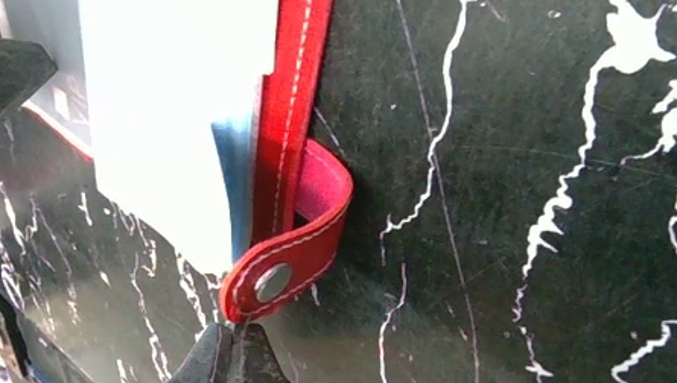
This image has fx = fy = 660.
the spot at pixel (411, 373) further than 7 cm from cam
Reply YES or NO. YES
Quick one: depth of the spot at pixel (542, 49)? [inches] The camera is 4.6 in from the spot at pixel (542, 49).
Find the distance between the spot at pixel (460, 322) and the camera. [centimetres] Depth: 15.0 cm.
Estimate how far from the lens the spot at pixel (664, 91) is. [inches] About 4.2 in.
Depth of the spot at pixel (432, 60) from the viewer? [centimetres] About 13.0 cm from the camera.
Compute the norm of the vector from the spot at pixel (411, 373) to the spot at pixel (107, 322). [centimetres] About 18.9 cm apart.
